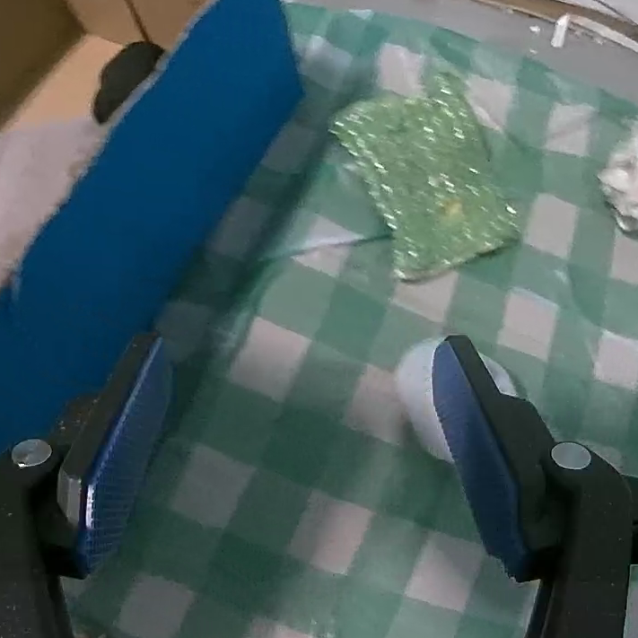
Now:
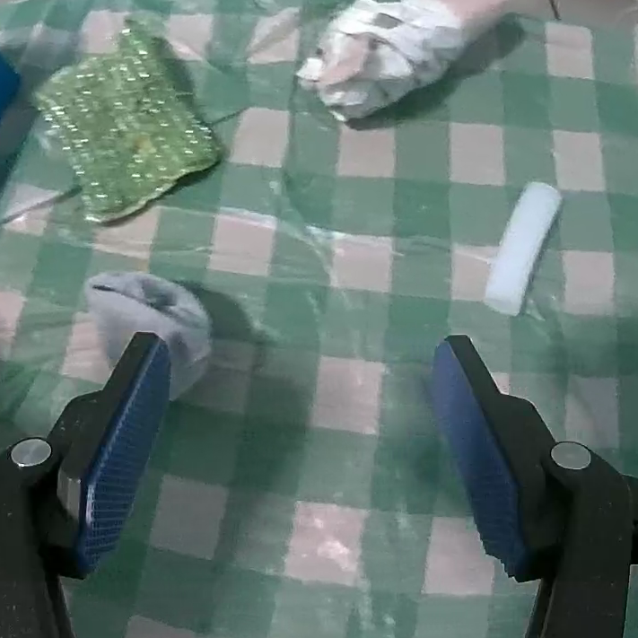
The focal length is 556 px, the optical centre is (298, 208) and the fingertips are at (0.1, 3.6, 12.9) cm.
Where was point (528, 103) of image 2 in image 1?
out of view
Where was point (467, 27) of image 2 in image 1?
out of view
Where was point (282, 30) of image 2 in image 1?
[576, 123]
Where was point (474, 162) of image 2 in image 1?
out of view
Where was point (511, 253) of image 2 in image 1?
out of view
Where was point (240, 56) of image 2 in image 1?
[537, 139]
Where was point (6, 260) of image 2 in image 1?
[293, 295]
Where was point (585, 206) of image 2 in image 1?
out of view
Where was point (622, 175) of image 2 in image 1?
out of view
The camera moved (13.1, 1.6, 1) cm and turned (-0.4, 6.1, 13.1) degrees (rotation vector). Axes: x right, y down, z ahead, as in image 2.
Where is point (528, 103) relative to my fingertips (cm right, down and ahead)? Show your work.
Same point in image 1: out of view, so can't triangulate
Depth ≈ 29.0 cm
Right of the camera ≈ 12.9 cm
Down from the camera ≈ -5.9 cm
From the fingertips = (right, down, depth) - fingertips = (12.9, -5.9, 29.0) - (0.1, 3.6, 12.9) = (12.8, -9.5, 16.1) cm
Between the fingers? no
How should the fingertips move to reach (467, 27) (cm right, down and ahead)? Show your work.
Same point in image 1: out of view, so can't triangulate
Depth ≈ 26.4 cm
Right of the camera ≈ 8.6 cm
Down from the camera ≈ -9.2 cm
From the fingertips = (right, down, depth) - fingertips = (8.6, -9.2, 26.4) - (0.1, 3.6, 12.9) = (8.5, -12.8, 13.5) cm
Between the fingers? no
